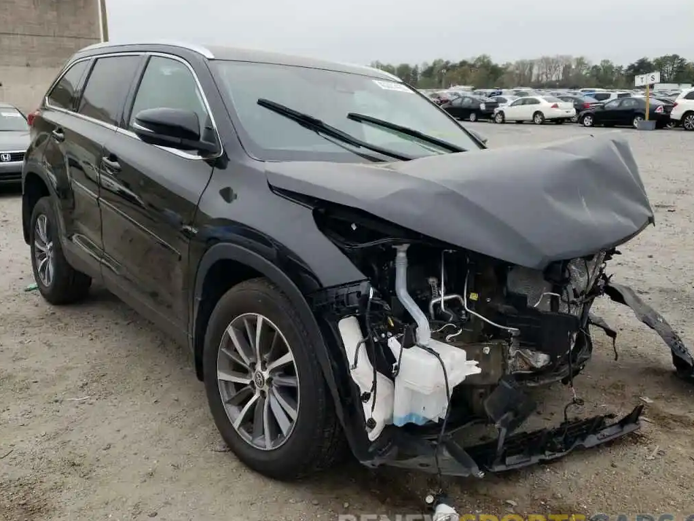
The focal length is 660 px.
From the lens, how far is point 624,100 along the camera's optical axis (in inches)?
1123

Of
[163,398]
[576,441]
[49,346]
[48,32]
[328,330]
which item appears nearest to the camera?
[328,330]

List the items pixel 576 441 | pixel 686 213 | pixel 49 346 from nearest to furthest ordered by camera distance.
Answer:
pixel 576 441 < pixel 49 346 < pixel 686 213

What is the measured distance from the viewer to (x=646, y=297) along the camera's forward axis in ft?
18.0

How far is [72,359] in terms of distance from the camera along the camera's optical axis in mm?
4335

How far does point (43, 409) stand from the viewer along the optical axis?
3.68 meters

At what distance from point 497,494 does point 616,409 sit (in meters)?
1.15

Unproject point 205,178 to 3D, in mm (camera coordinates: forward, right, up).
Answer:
(3189, -690, 398)

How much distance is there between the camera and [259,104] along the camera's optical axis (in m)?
3.43

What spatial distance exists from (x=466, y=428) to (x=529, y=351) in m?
0.43

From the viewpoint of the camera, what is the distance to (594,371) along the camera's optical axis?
4.12m

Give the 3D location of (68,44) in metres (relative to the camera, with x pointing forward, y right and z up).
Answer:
(31.85, -13.62, 10.58)

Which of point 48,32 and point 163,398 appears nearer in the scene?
point 163,398

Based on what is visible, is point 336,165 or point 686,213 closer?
point 336,165

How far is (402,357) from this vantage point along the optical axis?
2476 millimetres

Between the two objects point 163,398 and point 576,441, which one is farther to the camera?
point 163,398

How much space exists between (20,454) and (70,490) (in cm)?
47

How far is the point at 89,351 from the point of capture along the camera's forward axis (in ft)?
14.7

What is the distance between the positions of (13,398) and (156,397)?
811 millimetres

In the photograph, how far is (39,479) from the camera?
303 cm

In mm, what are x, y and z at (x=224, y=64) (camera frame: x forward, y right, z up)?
(3569, -673, 1078)

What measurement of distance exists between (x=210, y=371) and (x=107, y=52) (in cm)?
264

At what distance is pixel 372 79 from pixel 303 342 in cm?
229
